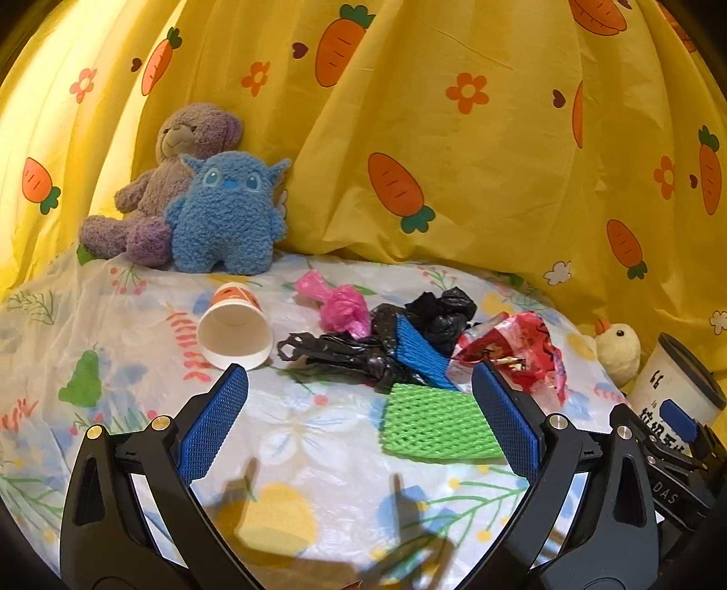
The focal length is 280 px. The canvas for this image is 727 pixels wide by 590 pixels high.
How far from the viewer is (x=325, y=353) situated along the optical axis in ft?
0.730

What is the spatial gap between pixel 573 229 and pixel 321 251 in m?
0.466

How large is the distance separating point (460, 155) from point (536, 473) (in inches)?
18.33

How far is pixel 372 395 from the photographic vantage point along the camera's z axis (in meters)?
0.246

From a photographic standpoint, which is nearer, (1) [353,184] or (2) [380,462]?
(2) [380,462]

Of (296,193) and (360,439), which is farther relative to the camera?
(296,193)

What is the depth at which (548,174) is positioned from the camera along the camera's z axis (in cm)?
34.0

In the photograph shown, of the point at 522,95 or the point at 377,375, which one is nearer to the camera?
the point at 377,375

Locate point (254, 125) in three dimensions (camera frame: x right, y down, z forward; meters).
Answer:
(-0.202, -0.314, 0.438)

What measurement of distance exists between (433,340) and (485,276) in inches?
10.84

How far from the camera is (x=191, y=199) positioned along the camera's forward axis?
1.128 feet

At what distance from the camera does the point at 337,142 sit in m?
0.357

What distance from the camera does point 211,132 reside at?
0.414 metres

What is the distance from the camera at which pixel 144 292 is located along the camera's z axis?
278 millimetres

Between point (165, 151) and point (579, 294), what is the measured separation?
3.014 feet

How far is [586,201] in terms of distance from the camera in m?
0.399

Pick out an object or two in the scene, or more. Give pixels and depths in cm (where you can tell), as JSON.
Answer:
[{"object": "red wrapper", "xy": [517, 348], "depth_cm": 23.0}, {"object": "blue plush", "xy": [227, 213], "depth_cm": 35.7}, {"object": "pink bag", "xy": [341, 309], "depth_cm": 29.9}, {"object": "tipped paper cup", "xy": [234, 329], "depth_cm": 22.9}, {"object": "purple bear", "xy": [182, 149]}]

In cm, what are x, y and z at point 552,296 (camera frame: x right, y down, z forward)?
(41.3, 1.5, 49.1)
